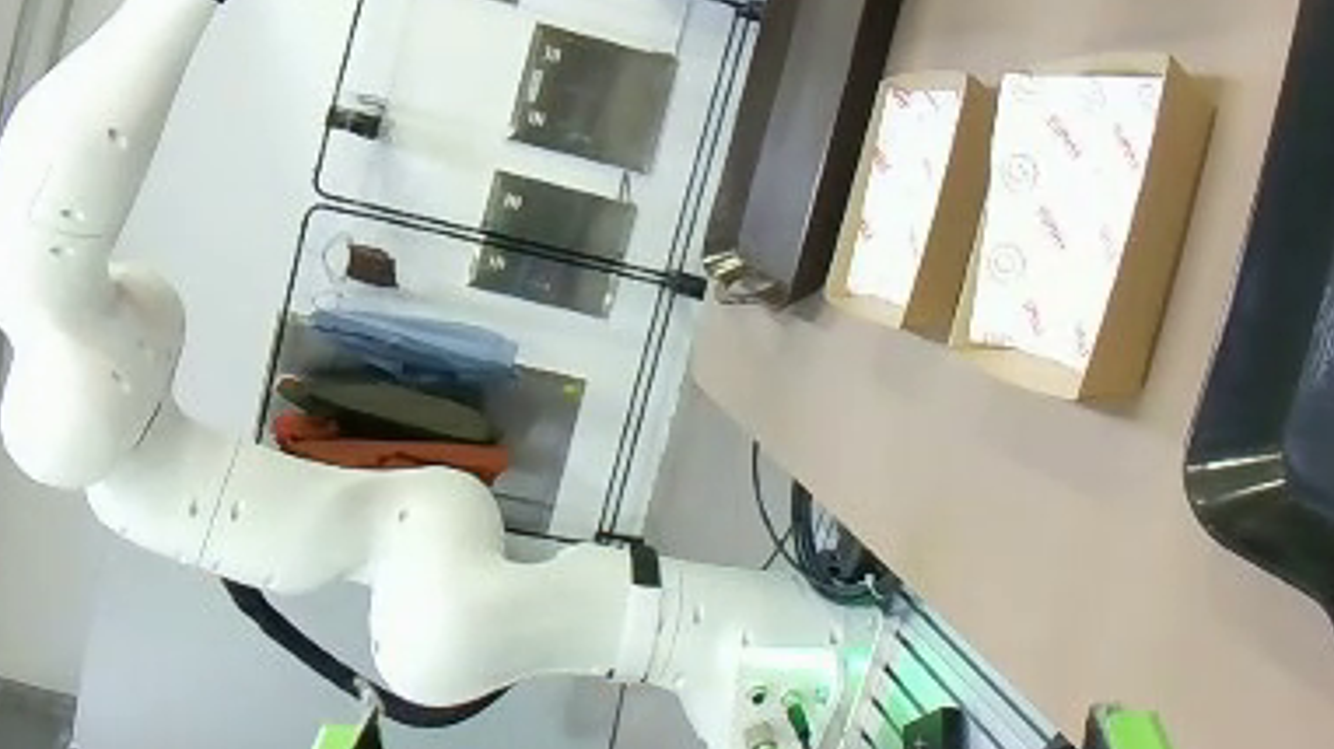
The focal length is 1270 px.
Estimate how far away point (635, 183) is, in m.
4.406
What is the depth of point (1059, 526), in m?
0.523
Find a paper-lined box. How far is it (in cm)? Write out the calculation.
Pixel: (919, 194)
Opposite edges: (885, 323), (947, 75)
Size in pixels = sqrt((947 - 885)^2 + (323 - 75)^2) = 256 px
True size ≈ 14.5 cm
Depth = focal length * true size / size in pixels = 1270 * 14.5 / 256 = 71.9 cm
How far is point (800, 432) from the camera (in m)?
0.859
